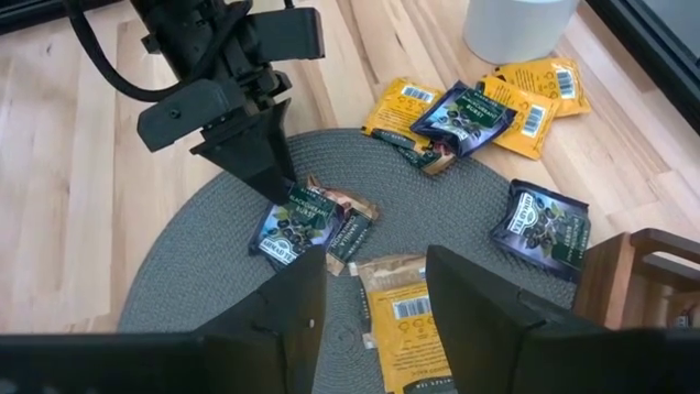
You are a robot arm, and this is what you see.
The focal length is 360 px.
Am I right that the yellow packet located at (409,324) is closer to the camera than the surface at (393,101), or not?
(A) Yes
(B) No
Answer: (A) Yes
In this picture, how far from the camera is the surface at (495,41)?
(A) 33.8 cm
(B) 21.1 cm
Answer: (A) 33.8 cm
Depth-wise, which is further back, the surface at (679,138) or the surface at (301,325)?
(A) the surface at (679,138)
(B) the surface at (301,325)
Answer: (A) the surface at (679,138)
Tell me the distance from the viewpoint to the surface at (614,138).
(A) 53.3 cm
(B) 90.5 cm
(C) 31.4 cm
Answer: (C) 31.4 cm
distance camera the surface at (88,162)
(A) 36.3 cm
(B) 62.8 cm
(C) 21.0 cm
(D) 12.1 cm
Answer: (A) 36.3 cm
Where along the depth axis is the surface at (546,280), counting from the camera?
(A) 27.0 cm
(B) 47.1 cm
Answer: (A) 27.0 cm
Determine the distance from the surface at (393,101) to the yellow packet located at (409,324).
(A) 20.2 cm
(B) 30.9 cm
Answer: (A) 20.2 cm
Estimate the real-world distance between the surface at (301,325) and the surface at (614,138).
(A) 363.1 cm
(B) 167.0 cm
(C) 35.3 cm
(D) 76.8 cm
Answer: (C) 35.3 cm
